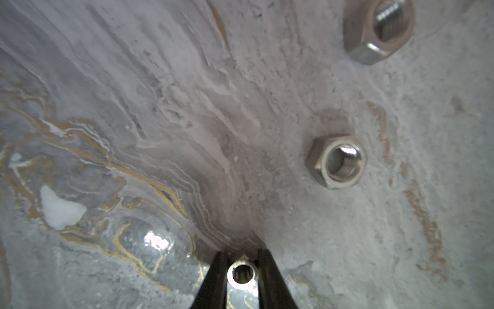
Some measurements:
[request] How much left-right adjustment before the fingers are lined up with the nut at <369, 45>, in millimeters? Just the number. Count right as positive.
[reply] 55
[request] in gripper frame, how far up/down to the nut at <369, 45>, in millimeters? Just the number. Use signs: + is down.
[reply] -95
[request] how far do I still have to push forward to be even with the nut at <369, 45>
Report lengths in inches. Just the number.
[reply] 1.0
